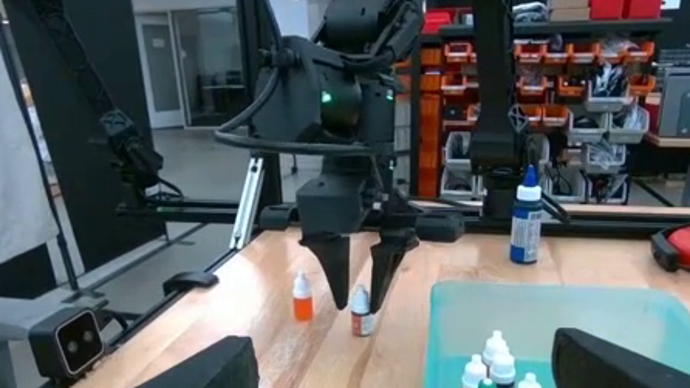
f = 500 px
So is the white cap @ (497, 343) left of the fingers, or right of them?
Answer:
For alignment with the white cap @ (497, 343), the direction of travel is right.
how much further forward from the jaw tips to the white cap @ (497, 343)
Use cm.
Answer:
Looking down the gripper's axis, the fingertips are behind the white cap @ (497, 343) by 22.1 centimeters.
